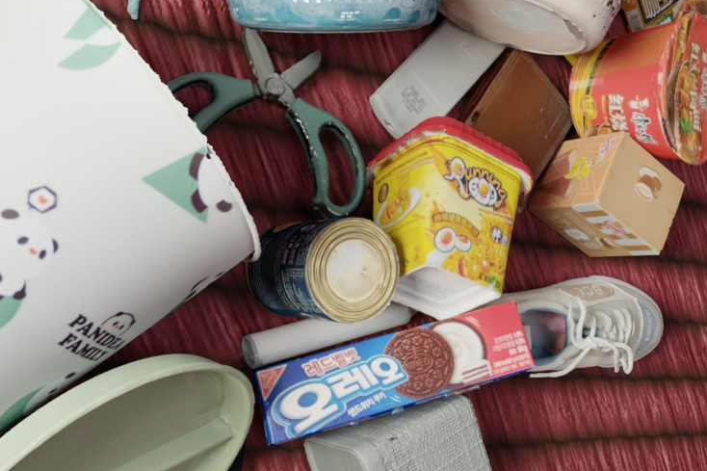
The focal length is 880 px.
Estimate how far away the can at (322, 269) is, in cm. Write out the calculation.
Edge pixels: (247, 269), (399, 269)
True size ~ 11.2 cm
Apparent size = 399 - 247 = 152 px
Distance from the camera = focal length * true size / apparent size = 880 * 11.2 / 152 = 64.8 cm
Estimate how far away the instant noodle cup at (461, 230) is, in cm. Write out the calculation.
Edge pixels: (444, 116), (444, 319)
True size ~ 16.0 cm
Apparent size = 319 - 116 = 203 px
Distance from the camera = focal length * true size / apparent size = 880 * 16.0 / 203 = 69.4 cm
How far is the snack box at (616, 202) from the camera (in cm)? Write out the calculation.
Edge pixels: (554, 156), (665, 242)
True size ~ 13.1 cm
Apparent size = sqrt((665 - 554)**2 + (242 - 156)**2) = 140 px
Distance from the camera = focal length * true size / apparent size = 880 * 13.1 / 140 = 82.3 cm
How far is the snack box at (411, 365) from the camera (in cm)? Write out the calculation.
Edge pixels: (262, 409), (525, 333)
True size ~ 20.8 cm
Apparent size = sqrt((525 - 262)**2 + (409 - 333)**2) = 274 px
Distance from the camera = focal length * true size / apparent size = 880 * 20.8 / 274 = 66.8 cm
